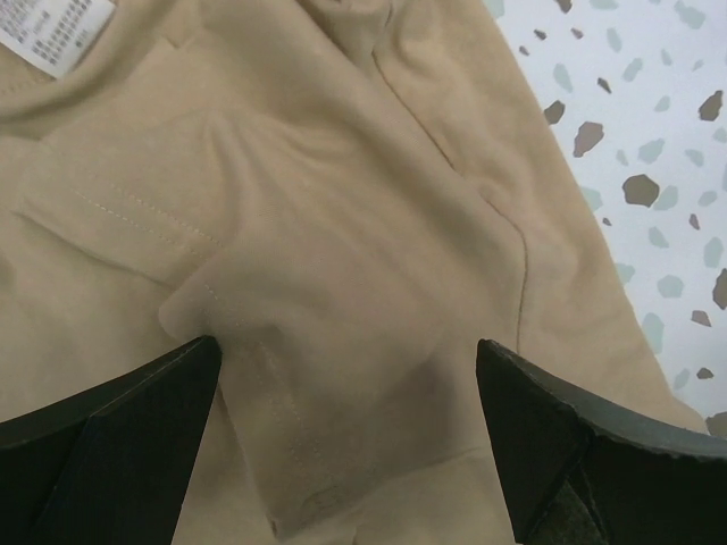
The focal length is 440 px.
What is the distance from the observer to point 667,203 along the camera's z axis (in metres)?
0.21

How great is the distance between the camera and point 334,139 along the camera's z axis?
0.559 feet

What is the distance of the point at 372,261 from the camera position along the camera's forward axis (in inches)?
6.81

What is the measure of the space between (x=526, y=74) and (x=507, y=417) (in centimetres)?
15.3

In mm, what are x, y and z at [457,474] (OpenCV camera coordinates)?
(35, 81, 180)

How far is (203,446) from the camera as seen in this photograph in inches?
6.29

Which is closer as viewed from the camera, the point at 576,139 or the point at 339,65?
the point at 339,65

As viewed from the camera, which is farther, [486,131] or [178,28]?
[486,131]

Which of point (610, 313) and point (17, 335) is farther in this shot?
point (610, 313)

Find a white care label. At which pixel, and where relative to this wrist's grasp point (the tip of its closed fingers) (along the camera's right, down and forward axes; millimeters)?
(63, 27), offset (-95, -108, -1)

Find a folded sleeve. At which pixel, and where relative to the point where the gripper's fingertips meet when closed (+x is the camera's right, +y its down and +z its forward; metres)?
(342,342), offset (-0.002, 0.000, 0.017)

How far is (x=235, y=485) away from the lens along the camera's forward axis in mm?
161

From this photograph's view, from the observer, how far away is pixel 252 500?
16.2 centimetres

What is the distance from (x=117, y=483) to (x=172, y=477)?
2.6 centimetres

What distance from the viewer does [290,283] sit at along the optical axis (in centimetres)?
16.0

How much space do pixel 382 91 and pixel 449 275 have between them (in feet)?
0.26

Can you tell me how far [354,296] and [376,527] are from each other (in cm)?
9.3

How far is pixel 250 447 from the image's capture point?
0.16 meters

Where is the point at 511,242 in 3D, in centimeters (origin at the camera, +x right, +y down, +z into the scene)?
(5.7, -1.4, 17.9)
